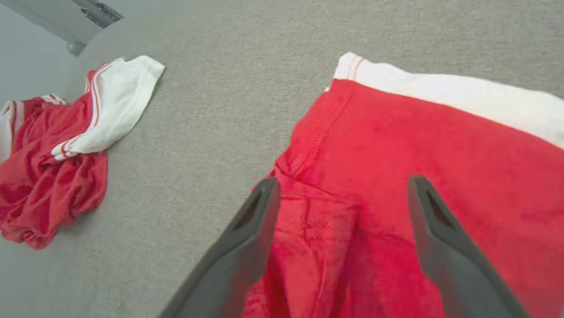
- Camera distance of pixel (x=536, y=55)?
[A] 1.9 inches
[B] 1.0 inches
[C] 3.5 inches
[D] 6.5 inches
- D
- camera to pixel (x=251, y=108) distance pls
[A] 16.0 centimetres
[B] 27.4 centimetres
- B
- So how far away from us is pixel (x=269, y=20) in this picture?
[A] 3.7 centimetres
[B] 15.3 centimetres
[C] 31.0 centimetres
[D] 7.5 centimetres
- C
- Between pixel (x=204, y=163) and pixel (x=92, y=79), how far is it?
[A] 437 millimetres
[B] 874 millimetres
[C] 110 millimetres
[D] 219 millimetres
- D
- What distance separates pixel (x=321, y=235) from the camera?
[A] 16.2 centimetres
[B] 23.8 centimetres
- A
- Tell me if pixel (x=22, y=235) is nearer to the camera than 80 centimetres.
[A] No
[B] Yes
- B
